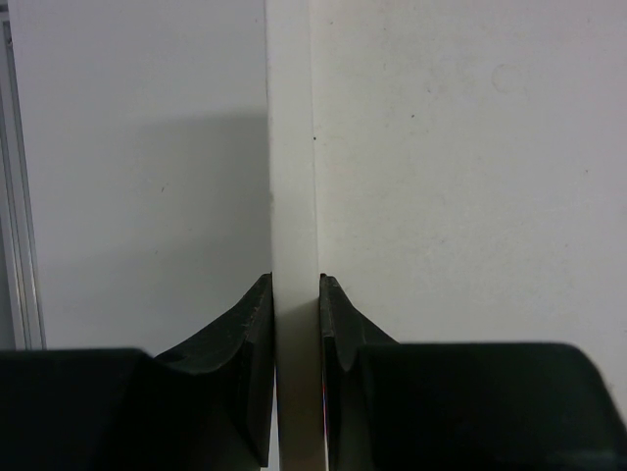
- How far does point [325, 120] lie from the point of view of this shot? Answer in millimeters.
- Approximately 155 mm.
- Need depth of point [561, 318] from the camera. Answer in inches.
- It's roughly 6.1 in from the lens.
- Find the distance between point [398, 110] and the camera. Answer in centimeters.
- Point [398, 110] sits about 15.7 cm away.
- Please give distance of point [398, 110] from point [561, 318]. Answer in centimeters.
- Roughly 10.8 cm.
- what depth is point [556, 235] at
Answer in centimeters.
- Depth: 15.6 cm.
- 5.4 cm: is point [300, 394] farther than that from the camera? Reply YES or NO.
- YES
